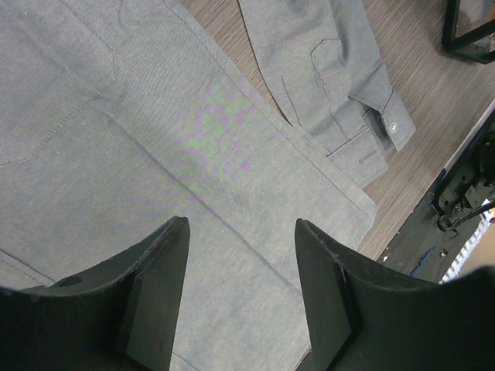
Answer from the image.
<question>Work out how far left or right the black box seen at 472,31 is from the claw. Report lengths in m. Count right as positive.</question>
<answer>0.233</answer>
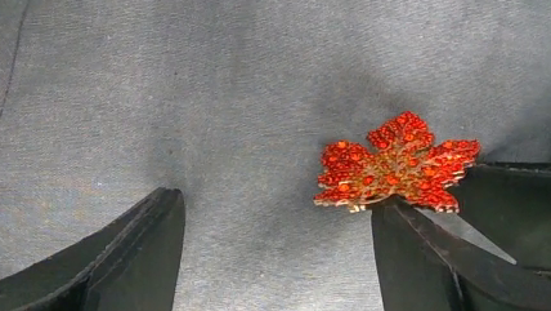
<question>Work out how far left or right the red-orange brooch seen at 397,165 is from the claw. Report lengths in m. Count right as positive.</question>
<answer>0.036</answer>
